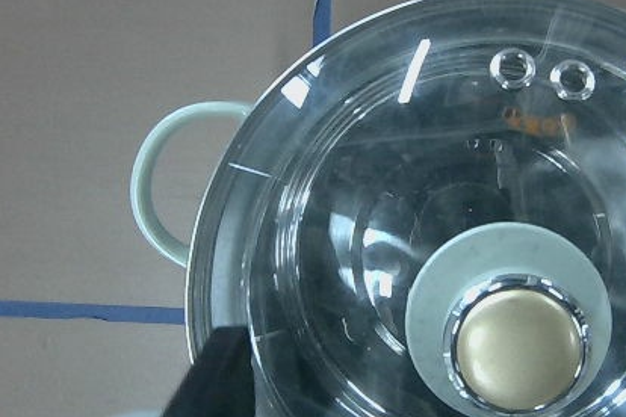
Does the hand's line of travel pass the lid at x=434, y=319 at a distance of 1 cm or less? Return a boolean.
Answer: False
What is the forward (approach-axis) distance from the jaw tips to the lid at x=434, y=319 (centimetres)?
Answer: 6.8 cm.
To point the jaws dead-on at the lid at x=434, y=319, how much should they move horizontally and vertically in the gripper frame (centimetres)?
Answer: 0.6 cm to the left and 2.3 cm down.
